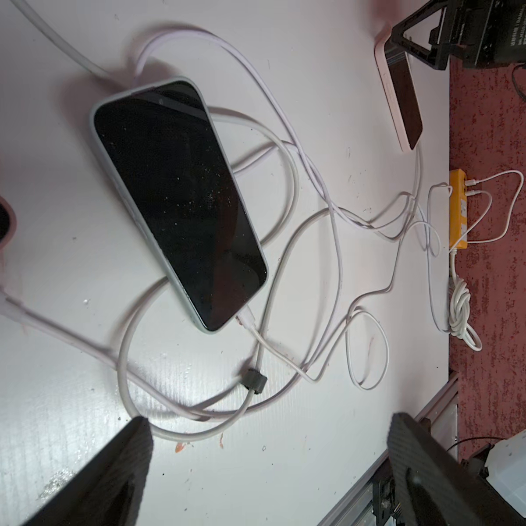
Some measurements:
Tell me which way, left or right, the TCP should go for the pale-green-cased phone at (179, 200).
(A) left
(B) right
(A) left
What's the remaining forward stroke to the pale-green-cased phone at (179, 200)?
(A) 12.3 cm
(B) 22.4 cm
(A) 12.3 cm
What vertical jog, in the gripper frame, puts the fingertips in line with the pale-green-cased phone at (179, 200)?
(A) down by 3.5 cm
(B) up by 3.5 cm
(B) up by 3.5 cm
